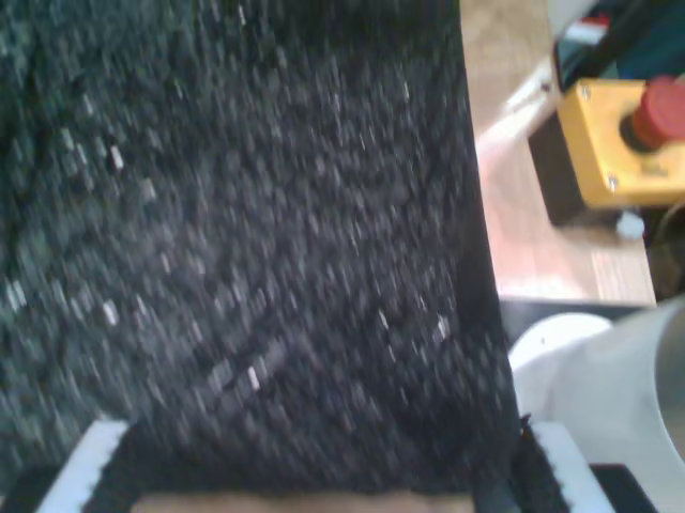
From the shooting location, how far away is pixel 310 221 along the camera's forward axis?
27.4 cm

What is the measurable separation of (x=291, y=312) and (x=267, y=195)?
52 millimetres

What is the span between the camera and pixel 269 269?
0.852 feet

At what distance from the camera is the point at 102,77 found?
0.915 feet

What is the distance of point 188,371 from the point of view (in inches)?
9.34

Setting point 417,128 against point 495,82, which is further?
point 495,82

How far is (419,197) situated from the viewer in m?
0.298

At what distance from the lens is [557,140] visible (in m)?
0.405

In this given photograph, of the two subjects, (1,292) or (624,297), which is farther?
(624,297)

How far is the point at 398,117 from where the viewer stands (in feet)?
1.029

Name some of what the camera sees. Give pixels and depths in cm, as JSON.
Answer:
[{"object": "wooden desk", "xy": [514, 214], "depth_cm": 41.9}, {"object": "red button", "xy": [664, 109], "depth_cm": 35.5}]

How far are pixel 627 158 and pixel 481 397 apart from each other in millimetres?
191

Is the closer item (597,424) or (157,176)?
(157,176)

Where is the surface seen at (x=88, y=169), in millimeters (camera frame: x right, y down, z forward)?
(-100, -36, 258)

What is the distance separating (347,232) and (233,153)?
0.059 m

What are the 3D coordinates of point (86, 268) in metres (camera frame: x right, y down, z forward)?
(-0.095, 0.003, 0.243)

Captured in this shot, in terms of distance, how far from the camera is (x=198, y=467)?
23.2 centimetres

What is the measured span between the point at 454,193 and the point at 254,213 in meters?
0.099
